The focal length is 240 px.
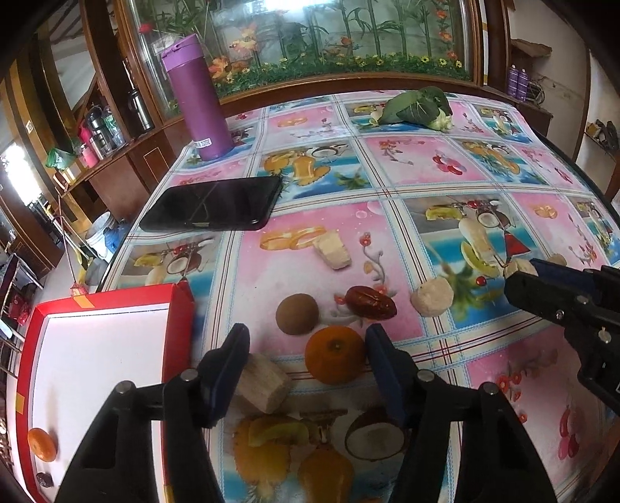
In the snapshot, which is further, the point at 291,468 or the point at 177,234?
the point at 177,234

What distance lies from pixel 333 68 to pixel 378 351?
1271mm

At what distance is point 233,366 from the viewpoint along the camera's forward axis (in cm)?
9.2

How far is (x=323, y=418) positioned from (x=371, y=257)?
0.369ft

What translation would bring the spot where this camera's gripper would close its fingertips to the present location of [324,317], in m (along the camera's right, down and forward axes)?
(0.011, -0.003, 0.015)

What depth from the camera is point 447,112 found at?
269 millimetres

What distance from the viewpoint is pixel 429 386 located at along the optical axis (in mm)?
66

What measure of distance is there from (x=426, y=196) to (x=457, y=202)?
0.105 feet

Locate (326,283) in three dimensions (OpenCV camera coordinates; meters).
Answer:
(0.014, 0.011, 0.161)

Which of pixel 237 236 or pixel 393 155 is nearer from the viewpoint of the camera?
pixel 237 236

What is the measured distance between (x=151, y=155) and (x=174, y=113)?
263 mm

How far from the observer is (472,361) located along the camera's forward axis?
108 millimetres

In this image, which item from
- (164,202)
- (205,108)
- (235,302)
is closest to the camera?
(235,302)

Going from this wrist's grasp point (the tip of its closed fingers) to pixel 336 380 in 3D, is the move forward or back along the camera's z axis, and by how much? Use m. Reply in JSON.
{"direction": "back", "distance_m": 0.024}

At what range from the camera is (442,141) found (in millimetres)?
272

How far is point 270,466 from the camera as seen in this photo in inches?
3.68

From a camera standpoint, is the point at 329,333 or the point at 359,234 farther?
the point at 359,234

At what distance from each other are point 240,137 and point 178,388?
16.85 inches

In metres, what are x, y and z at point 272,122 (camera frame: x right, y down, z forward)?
(-0.063, -0.269, 0.383)

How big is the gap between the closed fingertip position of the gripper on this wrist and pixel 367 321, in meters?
0.04

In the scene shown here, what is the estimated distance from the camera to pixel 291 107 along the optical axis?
1.288ft

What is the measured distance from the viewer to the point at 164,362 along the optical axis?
106 mm

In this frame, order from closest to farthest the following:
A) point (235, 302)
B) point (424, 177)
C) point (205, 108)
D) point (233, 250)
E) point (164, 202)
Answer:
1. point (235, 302)
2. point (233, 250)
3. point (424, 177)
4. point (164, 202)
5. point (205, 108)

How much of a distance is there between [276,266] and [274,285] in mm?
17

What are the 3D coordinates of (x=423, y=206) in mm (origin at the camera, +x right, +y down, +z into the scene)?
(105, -54, 190)

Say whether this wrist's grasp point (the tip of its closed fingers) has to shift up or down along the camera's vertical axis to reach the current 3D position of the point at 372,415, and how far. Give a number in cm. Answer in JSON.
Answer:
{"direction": "down", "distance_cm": 4.3}

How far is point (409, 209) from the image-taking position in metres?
0.19
